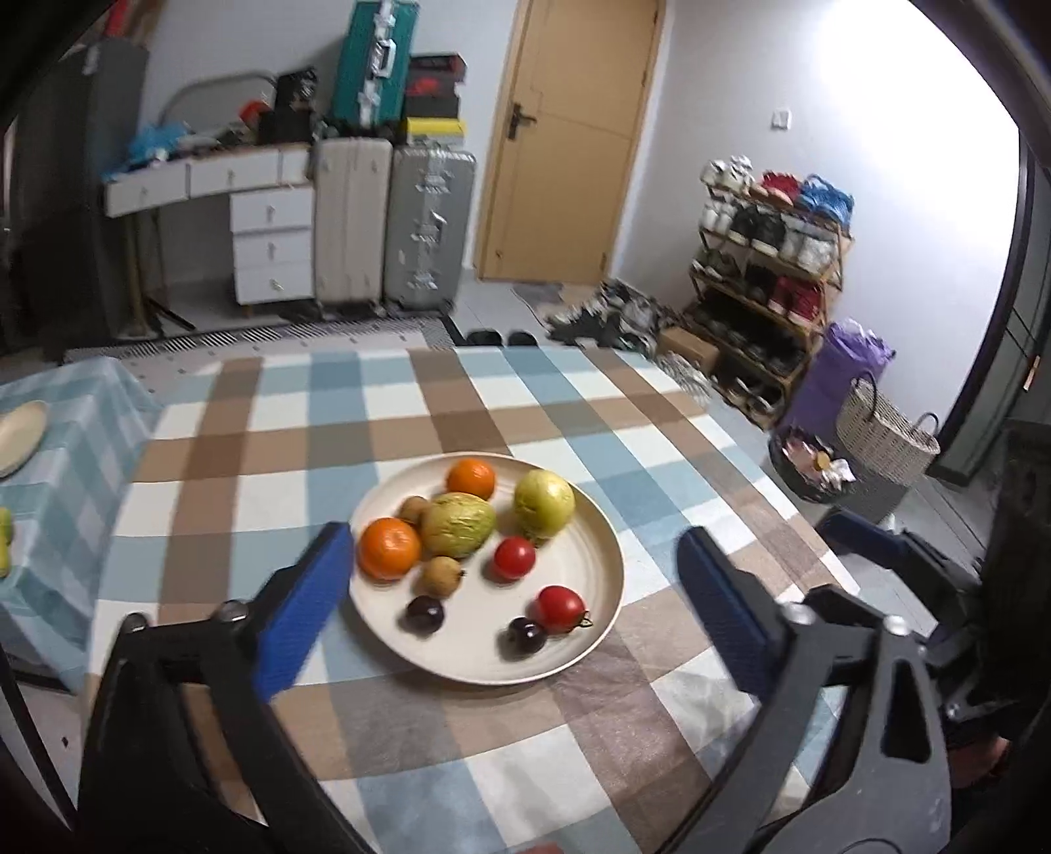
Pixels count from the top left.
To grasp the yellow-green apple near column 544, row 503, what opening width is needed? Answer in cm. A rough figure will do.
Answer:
5 centimeters
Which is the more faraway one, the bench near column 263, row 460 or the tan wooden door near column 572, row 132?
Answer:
the tan wooden door
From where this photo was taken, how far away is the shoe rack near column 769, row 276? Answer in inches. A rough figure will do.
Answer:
54 inches
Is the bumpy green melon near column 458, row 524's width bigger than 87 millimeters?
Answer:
no
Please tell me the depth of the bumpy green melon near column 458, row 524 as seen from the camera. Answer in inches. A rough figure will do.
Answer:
10 inches
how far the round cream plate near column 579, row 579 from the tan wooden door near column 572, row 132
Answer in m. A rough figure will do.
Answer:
2.41 meters
